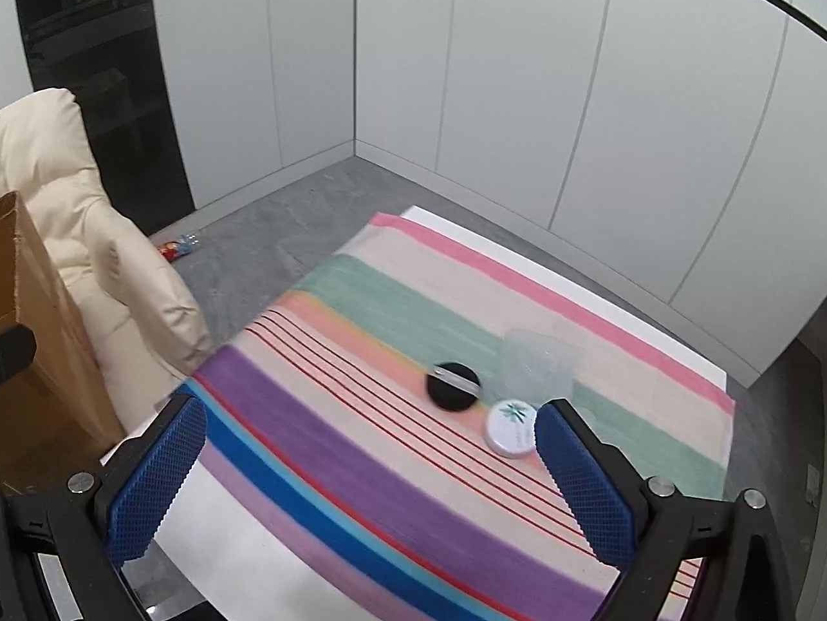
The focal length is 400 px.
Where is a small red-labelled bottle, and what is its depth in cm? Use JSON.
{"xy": [179, 245], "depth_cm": 118.2}
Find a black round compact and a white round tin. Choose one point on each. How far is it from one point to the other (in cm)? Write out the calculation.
Black round compact: at (454, 386), depth: about 36.6 cm
White round tin: at (510, 425), depth: about 33.3 cm
Offset in the image plane: about 5.8 cm
Depth offset = 36.6 - 33.3 = 3.3 cm
Distance = sqrt(offset in the image plane^2 + depth offset^2) = sqrt(5.8^2 + 3.3^2) = 6.7 cm
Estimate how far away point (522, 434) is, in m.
0.33
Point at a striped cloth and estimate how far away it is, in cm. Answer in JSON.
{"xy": [367, 458], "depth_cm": 32.8}
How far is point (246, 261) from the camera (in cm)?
120.1
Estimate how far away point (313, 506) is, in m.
0.30
